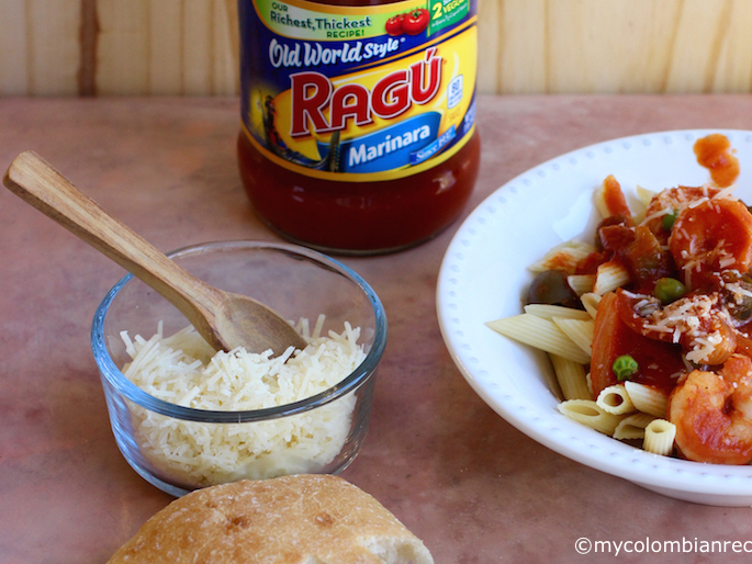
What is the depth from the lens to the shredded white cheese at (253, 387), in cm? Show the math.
Edge pixels: (124, 366), (360, 365)
Actual size parallel to the image plane ≈ 7.5 cm
Apparent size = sqrt((360 - 124)^2 + (366 - 365)^2) = 236 px
Focal length ≈ 2360 px
Depth = focal length * actual size / apparent size = 2360 * 7.5 / 236 = 75.0 cm
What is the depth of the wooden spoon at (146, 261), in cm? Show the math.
Edge pixels: (7, 174), (281, 354)
Actual size parallel to the image plane ≈ 10.6 cm
Apparent size = sqrt((281 - 7)^2 + (354 - 174)^2) = 328 px
Depth = focal length * actual size / apparent size = 2360 * 10.6 / 328 = 76.3 cm
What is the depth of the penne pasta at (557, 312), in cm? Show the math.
Edge pixels: (524, 309), (590, 315)
Actual size parallel to the image plane ≈ 2.2 cm
Apparent size = sqrt((590 - 524)^2 + (315 - 309)^2) = 66 px
Depth = focal length * actual size / apparent size = 2360 * 2.2 / 66 = 78.7 cm
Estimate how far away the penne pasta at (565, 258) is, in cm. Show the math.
Edge pixels: (529, 270), (593, 248)
Actual size parallel to the image plane ≈ 2.3 cm
Apparent size = sqrt((593 - 529)^2 + (270 - 248)^2) = 68 px
Depth = focal length * actual size / apparent size = 2360 * 2.3 / 68 = 79.8 cm
